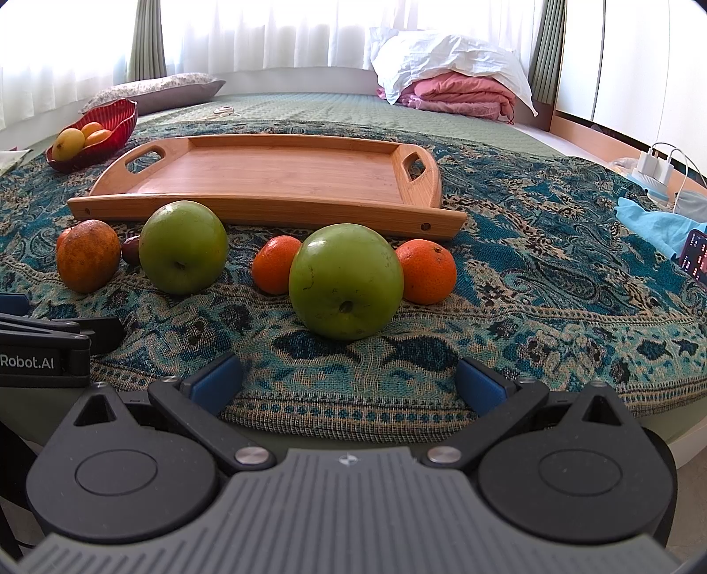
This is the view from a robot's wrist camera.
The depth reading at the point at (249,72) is 145.8 centimetres.
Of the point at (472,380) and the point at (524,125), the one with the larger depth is the point at (524,125).
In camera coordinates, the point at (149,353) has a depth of 14.1 centimetres.
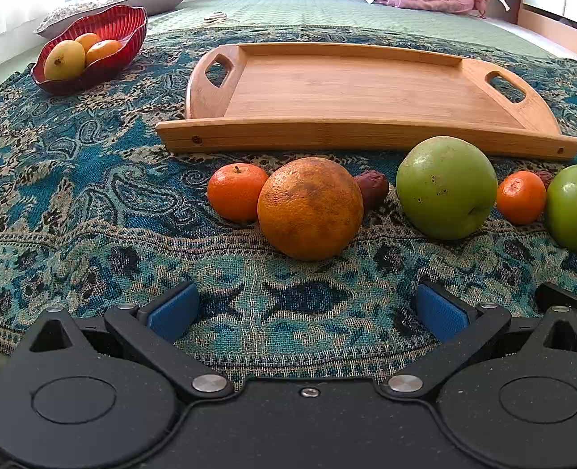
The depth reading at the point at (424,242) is 16.9 centimetres.
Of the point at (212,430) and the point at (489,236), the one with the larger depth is the point at (489,236).
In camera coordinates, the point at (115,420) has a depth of 4.7 centimetres.
